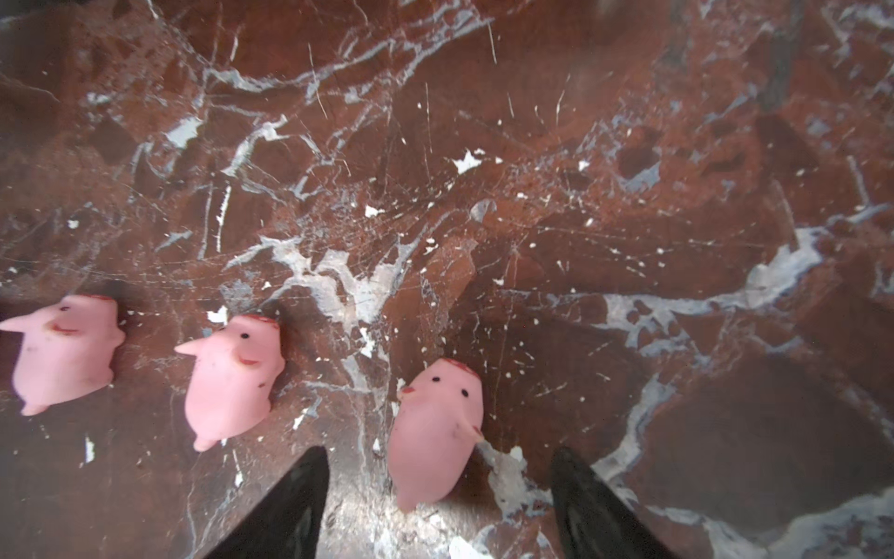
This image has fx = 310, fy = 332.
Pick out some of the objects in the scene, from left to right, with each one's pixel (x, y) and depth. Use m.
1. pink pig toy: [236, 369], 0.122 m
2. pink pig toy: [436, 431], 0.109 m

